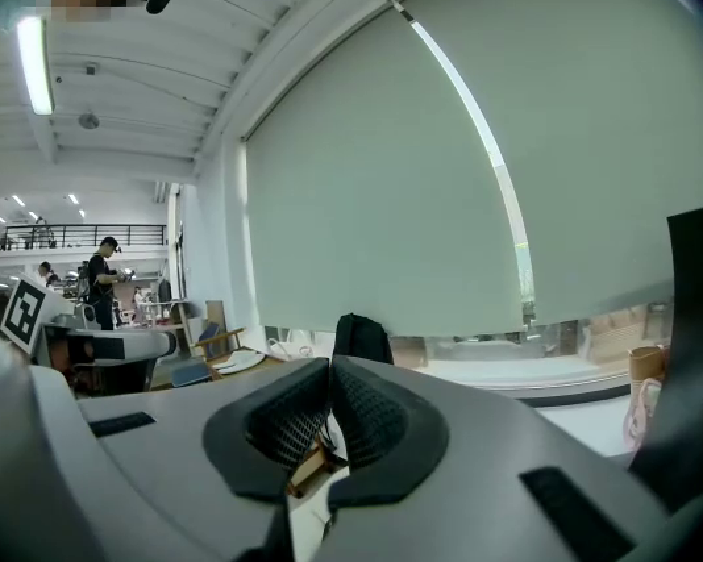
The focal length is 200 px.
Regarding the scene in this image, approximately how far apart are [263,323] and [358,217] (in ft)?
3.884

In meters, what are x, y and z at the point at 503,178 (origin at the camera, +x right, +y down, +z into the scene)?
(0.532, -0.336, 0.547)

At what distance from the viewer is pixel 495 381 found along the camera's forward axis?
0.838 metres

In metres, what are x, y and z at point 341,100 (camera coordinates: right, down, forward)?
(-0.039, -1.001, 0.855)

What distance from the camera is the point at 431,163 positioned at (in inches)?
27.02

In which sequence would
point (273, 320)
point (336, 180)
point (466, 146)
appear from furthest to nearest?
point (273, 320) → point (336, 180) → point (466, 146)

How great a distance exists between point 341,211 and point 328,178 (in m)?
0.215

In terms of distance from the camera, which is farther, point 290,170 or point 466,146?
point 290,170

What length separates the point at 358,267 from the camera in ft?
3.141

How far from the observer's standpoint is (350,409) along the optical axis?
9.2 cm

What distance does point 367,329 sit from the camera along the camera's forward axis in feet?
2.916

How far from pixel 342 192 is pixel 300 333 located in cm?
94.5

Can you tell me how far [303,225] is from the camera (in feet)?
3.750

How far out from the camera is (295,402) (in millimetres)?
79

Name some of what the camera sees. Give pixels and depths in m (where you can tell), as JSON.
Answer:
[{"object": "person", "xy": [103, 281]}, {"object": "backpack", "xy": [362, 337], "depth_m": 0.900}]

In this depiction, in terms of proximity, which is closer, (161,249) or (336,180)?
(336,180)

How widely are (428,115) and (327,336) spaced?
1.237 metres

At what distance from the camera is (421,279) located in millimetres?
792
